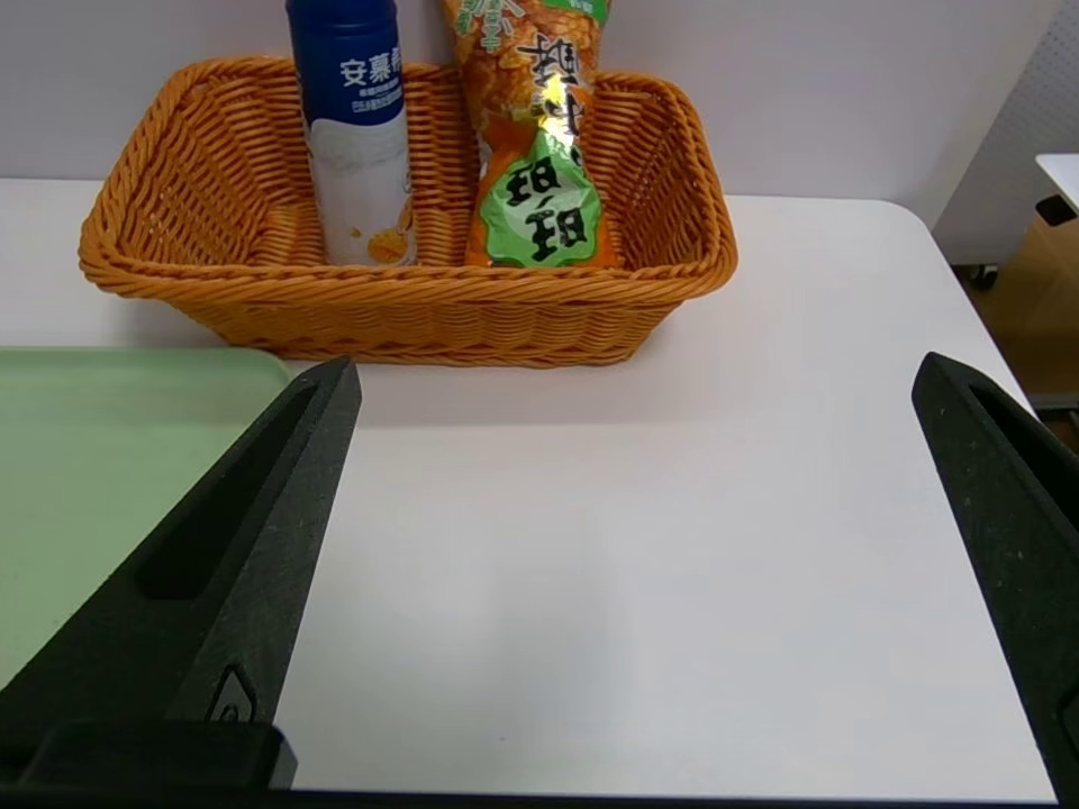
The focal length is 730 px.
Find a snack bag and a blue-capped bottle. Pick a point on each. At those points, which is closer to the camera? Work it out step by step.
Snack bag: pixel (527, 41), depth: about 36.2 cm
Blue-capped bottle: pixel (363, 97), depth: about 32.3 cm
Comparison: 32.3 < 36.2
Closer: blue-capped bottle
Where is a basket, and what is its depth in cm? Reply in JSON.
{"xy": [202, 226], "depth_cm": 39.4}
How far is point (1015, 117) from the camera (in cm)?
132.0
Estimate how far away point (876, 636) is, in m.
0.316
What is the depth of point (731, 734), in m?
0.284
